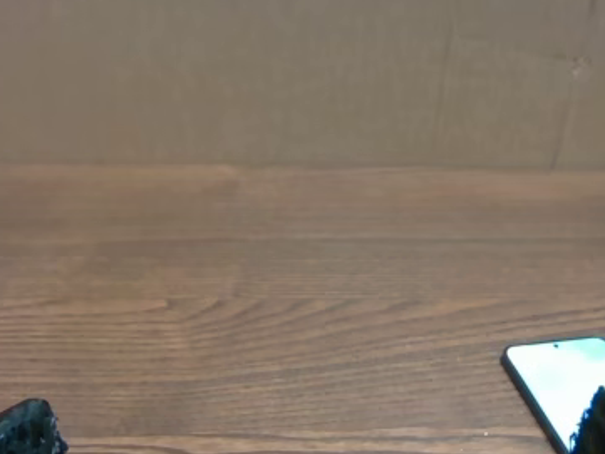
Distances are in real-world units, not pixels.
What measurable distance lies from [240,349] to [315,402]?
0.068m

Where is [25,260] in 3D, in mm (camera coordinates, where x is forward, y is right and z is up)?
(454, -226, -28)

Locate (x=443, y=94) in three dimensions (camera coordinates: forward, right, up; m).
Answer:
(0.595, 0.155, 0.145)

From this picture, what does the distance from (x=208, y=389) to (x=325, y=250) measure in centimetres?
17.8

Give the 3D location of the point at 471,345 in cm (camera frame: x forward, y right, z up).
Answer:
(36.2, 11.5, -8.1)

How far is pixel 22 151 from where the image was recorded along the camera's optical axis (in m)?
0.626

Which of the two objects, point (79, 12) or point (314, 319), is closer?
point (314, 319)

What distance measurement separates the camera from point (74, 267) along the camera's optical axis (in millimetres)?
444

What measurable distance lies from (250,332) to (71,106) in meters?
0.373

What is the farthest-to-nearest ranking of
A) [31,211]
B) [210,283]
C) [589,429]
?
[31,211]
[210,283]
[589,429]

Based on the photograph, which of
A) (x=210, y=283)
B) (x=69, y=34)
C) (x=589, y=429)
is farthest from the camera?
(x=69, y=34)

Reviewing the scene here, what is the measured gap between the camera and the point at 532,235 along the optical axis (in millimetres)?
494

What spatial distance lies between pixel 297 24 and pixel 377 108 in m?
0.124

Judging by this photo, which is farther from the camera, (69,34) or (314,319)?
(69,34)

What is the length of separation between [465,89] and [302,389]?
40.4 centimetres

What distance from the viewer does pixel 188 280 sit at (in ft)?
1.402

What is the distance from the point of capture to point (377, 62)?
580mm

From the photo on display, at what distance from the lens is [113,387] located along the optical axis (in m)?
0.330

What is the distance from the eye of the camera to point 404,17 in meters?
0.558

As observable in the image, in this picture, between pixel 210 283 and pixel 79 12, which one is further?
pixel 79 12

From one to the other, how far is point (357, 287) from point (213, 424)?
0.531ft

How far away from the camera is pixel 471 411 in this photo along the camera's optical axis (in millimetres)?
313

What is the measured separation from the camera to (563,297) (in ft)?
1.340
